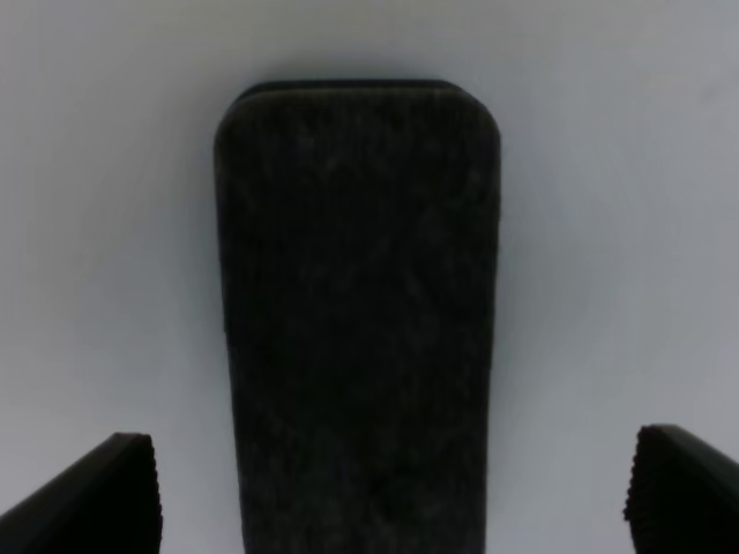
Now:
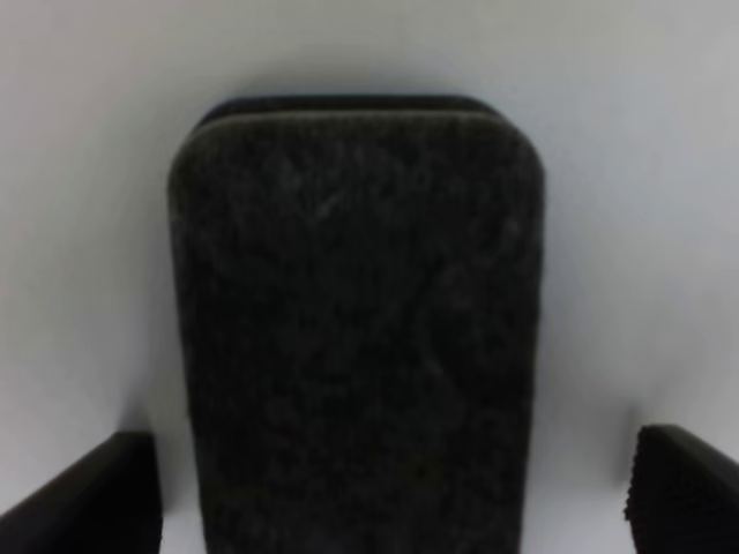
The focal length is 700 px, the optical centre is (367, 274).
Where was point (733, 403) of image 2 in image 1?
[668, 336]
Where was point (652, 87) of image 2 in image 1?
[590, 73]
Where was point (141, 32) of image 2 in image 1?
[191, 29]
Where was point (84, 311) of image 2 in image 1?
[139, 254]
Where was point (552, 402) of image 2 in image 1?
[518, 334]
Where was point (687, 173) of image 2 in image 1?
[620, 143]
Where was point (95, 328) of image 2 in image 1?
[147, 268]
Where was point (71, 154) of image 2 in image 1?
[133, 125]
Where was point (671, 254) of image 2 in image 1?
[610, 209]
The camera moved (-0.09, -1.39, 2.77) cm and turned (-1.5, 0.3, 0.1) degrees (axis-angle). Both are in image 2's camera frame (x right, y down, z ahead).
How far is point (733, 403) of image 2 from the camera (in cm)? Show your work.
Same point in image 1: (668, 336)
Lens distortion: small
With the camera's turn undone = (668, 336) rotated by (1.5, -0.3, -0.1) degrees = (663, 317)
Parallax in y = 317 - 403 = -86 px
Pixels from centre = 317 - 274 = 43 px
Depth = (focal length * move down - pixels from centre * move ahead) / parallax = (700 * (-1.39) - 43 * 2.77) / (-86) = (-973 - 119.11) / (-86) = -1092.11 / (-86) = 12.7 cm
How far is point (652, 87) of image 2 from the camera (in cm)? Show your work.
Same point in image 1: (590, 73)
Lens distortion: small
With the camera's turn undone = (590, 73) rotated by (1.5, -0.3, -0.1) degrees = (587, 53)
Parallax in x = 587 - 652 = -65 px
Pixels from centre = 587 - 367 = 220 px
Depth = (focal length * move right - pixels from centre * move ahead) / parallax = (700 * (-0.09) - 220 * 2.77) / (-65) = (-63 - 609.4) / (-65) = -672.4 / (-65) = 10.3 cm
